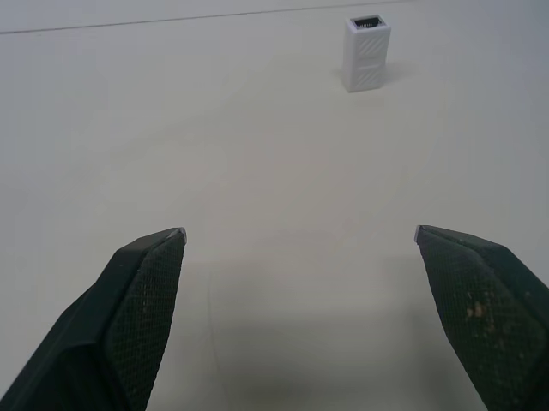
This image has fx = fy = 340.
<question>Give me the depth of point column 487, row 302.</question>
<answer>~6.8 cm</answer>
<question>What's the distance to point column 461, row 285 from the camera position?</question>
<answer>~7.7 cm</answer>
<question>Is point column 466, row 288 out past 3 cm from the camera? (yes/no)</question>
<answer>yes</answer>
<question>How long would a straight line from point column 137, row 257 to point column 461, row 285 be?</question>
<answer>~7.3 cm</answer>
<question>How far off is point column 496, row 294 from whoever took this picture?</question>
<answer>~6.5 cm</answer>
